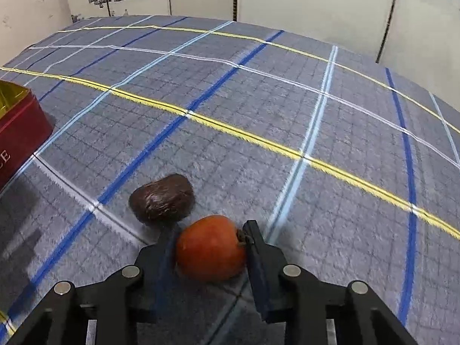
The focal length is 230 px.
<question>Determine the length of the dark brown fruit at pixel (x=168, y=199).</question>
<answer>3.3 centimetres</answer>
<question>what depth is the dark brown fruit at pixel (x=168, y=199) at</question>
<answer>11.3 centimetres</answer>
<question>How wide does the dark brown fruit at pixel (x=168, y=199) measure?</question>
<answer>2.2 centimetres</answer>
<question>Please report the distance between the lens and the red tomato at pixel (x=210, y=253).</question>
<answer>9.3 centimetres</answer>
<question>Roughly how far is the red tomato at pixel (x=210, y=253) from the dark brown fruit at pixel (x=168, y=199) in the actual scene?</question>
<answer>3.5 centimetres</answer>
